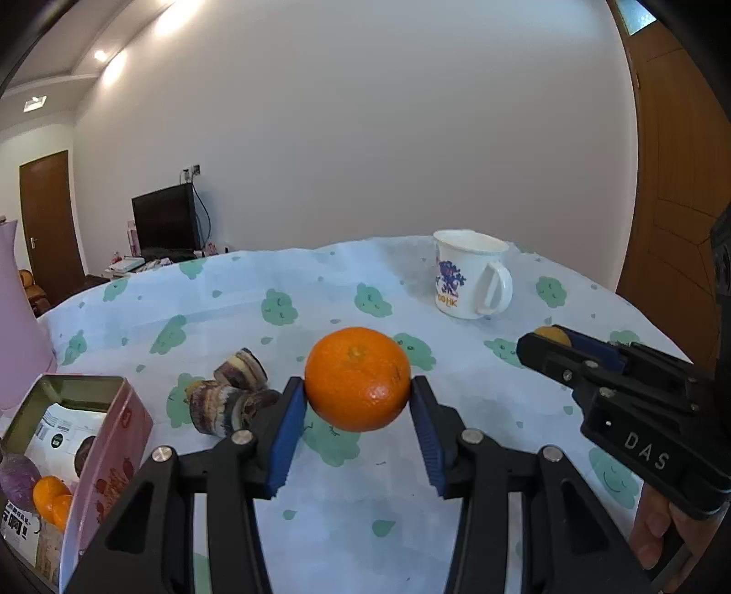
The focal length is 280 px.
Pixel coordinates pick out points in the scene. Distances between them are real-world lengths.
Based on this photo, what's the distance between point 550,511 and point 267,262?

15.0 in or so.

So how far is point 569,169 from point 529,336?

Estimated: 51.5 in.

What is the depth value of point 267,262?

The depth is 14.3 in.

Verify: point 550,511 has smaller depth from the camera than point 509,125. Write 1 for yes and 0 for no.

1

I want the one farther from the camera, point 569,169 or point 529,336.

That would be point 569,169.

